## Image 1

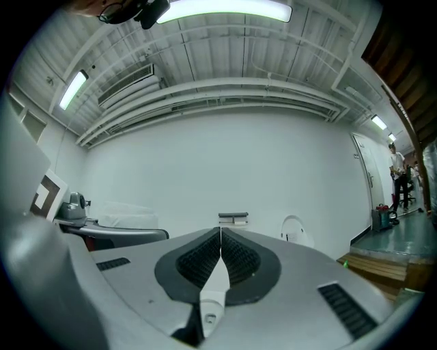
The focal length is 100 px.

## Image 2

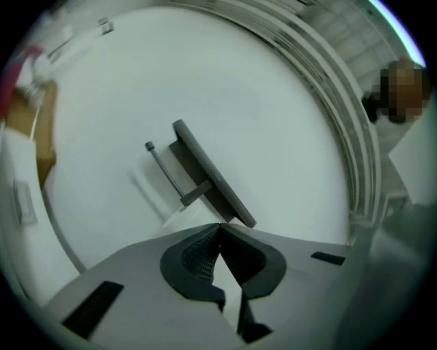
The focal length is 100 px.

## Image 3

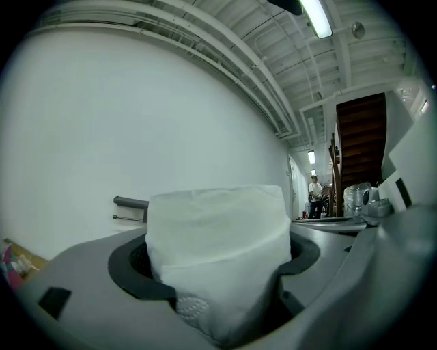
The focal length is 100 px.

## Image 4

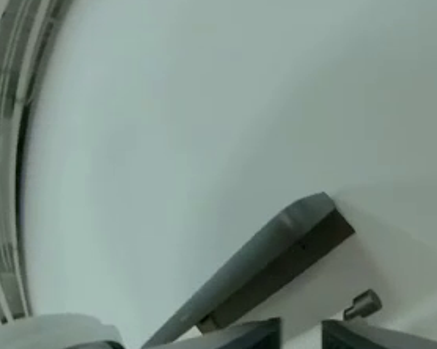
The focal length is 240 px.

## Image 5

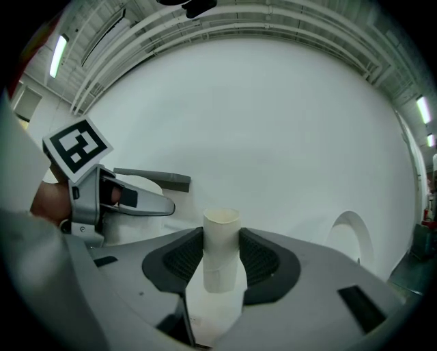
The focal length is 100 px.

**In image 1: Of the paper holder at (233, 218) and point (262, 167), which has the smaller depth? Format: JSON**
{"estimate": "paper holder at (233, 218)"}

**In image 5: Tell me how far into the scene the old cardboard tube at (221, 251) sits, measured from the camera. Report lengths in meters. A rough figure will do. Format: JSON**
{"estimate_m": 0.1}

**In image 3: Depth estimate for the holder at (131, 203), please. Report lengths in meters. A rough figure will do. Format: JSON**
{"estimate_m": 0.4}

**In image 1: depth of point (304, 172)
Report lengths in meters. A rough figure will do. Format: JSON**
{"estimate_m": 1.2}

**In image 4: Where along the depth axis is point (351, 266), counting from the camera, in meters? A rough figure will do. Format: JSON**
{"estimate_m": 0.2}

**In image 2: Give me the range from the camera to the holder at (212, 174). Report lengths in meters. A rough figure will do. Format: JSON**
{"estimate_m": 0.2}

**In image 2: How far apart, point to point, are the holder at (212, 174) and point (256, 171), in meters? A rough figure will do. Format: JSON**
{"estimate_m": 0.2}

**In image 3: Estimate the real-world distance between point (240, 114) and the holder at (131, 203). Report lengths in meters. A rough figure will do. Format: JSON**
{"estimate_m": 1.4}

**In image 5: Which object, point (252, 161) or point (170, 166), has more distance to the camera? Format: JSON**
{"estimate": "point (170, 166)"}

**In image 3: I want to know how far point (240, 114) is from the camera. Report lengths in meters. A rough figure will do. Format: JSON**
{"estimate_m": 1.2}

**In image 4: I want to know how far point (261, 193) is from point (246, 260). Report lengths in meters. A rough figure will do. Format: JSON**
{"estimate_m": 0.1}

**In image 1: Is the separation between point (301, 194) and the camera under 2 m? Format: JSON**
{"estimate": true}

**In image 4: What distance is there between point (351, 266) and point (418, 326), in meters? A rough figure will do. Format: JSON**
{"estimate_m": 0.1}

